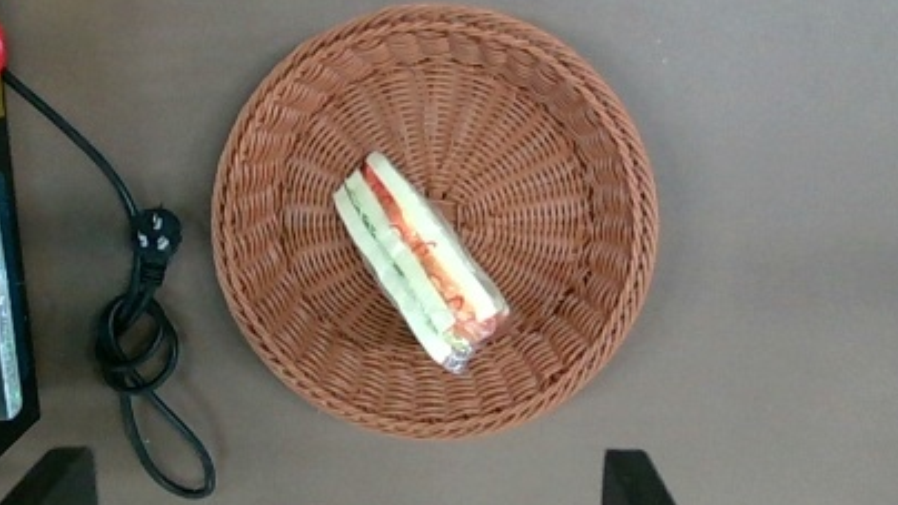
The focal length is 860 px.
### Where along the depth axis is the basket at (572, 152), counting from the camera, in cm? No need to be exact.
It's about 59 cm away.

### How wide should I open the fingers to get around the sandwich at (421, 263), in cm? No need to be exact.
Somewhere near 5 cm.

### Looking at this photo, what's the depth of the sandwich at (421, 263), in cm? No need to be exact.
53 cm, roughly.

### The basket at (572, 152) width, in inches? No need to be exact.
Roughly 11 in.

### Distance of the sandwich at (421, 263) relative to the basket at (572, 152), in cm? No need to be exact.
14 cm

